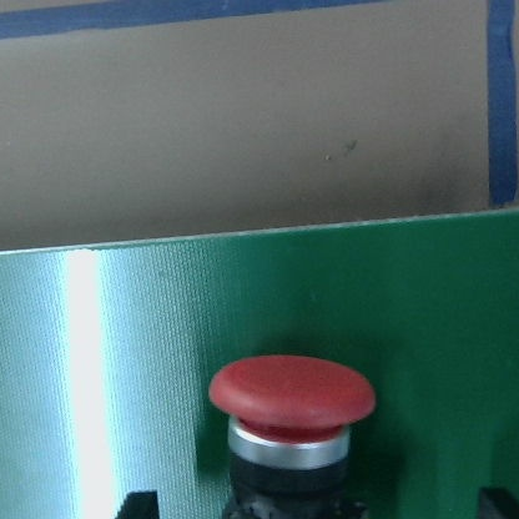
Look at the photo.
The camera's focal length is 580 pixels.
the red button located at (285,398) longest dimension (m) = 0.042
